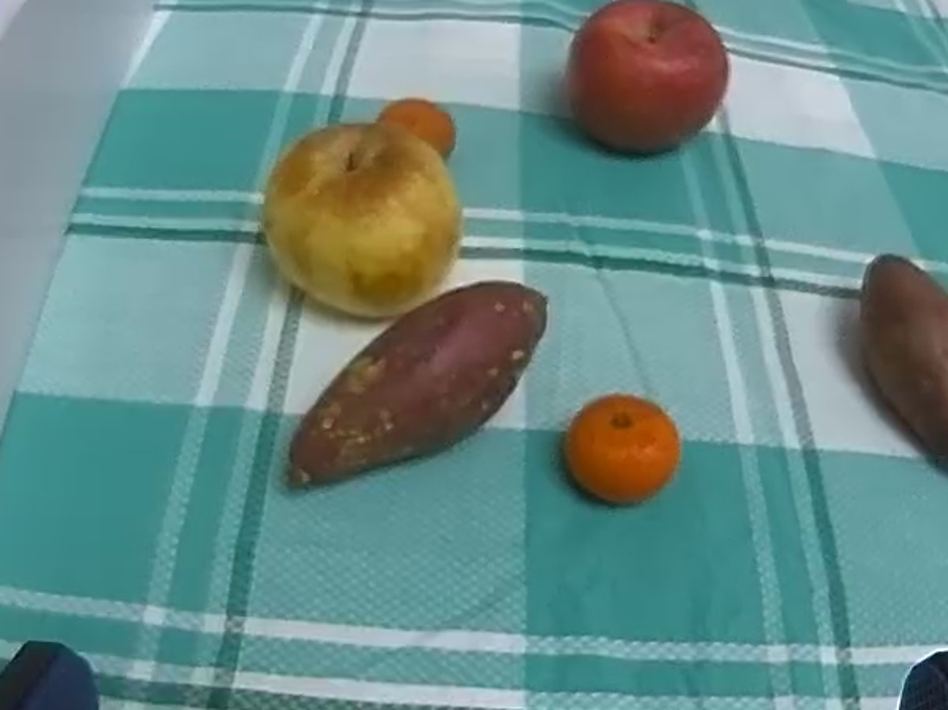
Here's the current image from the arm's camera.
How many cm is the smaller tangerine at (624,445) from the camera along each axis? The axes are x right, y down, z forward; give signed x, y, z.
3.8, 2.0, 27.8

